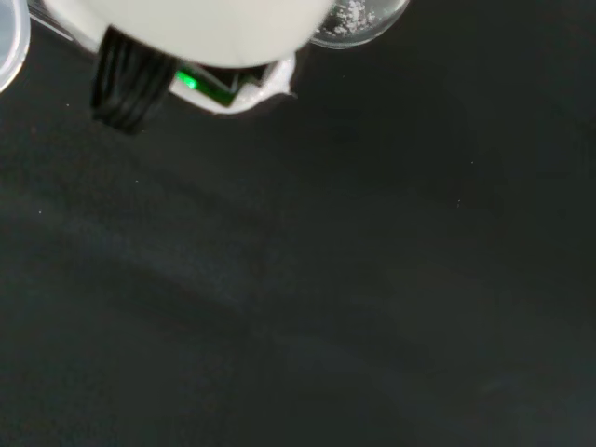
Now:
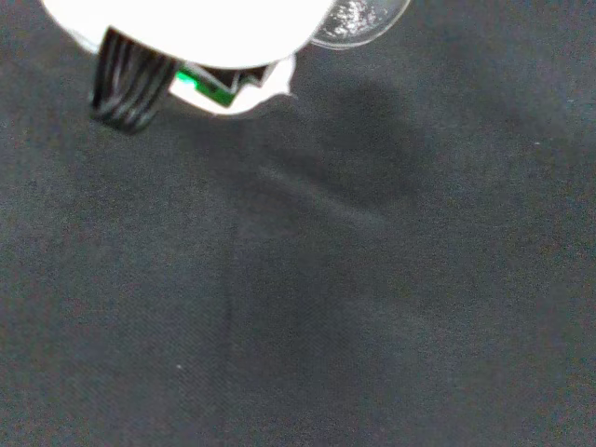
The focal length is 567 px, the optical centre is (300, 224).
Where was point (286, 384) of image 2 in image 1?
[265, 356]
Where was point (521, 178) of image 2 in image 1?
[367, 301]
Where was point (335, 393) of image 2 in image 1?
[281, 365]
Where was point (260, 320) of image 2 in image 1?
[260, 329]
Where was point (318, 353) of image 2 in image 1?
[278, 348]
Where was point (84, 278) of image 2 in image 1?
[200, 293]
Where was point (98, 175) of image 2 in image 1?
[210, 251]
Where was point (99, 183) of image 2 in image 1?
[210, 255]
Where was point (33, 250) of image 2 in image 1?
[183, 276]
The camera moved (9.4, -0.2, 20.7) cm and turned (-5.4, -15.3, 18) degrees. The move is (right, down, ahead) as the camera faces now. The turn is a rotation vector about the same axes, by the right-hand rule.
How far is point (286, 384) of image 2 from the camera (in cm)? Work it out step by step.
Match in image 1: (265, 356)
Lens distortion: small
Corrected for the turn = (265, 356) rotated by (5.4, 15.3, -18) degrees = (450, 285)
Shift in x = 450 - 286 = 164 px
Pixels from centre = 450 - 300 = 150 px
Depth = (focal length × move right - pixels from centre × move ahead) / shift = (567 × 9.4 - 150 × 20.7) / 164 = (5329.8 - 3105) / 164 = 2224.8 / 164 = 13.6 cm
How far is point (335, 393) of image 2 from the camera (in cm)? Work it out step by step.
Match in image 1: (281, 365)
Lens distortion: small
Corrected for the turn = (281, 365) rotated by (5.4, 15.3, -18) degrees = (469, 289)
Shift in x = 469 - 335 = 134 px
Pixels from centre = 469 - 300 = 169 px
Depth = (focal length × move right - pixels from centre × move ahead) / shift = (567 × 9.4 - 169 × 20.7) / 134 = (5329.8 - 3498.3) / 134 = 1831.5 / 134 = 13.7 cm
